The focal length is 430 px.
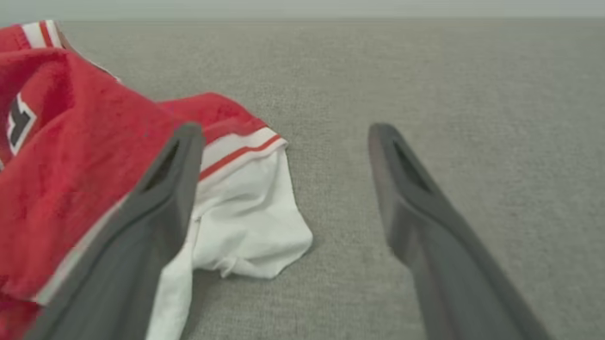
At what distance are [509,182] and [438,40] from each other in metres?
0.17

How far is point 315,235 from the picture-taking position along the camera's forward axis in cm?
21.6

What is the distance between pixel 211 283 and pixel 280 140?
92 millimetres

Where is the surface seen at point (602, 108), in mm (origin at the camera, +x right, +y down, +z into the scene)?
(201, -41, 284)

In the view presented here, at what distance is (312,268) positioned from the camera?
0.20 m

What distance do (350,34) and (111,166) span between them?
0.27m

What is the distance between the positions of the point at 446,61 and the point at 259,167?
0.20 meters

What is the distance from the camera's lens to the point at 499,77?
1.022 feet

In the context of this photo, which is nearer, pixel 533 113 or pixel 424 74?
pixel 533 113

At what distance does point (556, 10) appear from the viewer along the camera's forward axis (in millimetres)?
548

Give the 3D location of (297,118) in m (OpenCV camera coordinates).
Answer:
(-0.004, -0.035, 0.280)

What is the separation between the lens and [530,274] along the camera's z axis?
20.1 centimetres

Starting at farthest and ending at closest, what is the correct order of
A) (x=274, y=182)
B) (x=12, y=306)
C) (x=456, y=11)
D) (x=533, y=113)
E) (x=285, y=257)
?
(x=456, y=11)
(x=533, y=113)
(x=274, y=182)
(x=285, y=257)
(x=12, y=306)

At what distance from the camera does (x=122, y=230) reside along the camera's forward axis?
77 millimetres

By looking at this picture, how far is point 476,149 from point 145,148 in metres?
0.19

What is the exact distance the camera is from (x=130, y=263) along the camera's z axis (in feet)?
0.24

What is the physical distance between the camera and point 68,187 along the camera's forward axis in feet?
0.54

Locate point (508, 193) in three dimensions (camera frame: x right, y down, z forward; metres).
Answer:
(0.110, 0.012, 0.232)

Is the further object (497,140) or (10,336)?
(497,140)

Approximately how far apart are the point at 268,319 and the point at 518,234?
0.13 m

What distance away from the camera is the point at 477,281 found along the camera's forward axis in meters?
0.07

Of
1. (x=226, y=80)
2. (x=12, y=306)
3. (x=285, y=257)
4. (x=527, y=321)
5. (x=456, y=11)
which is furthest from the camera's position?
(x=456, y=11)
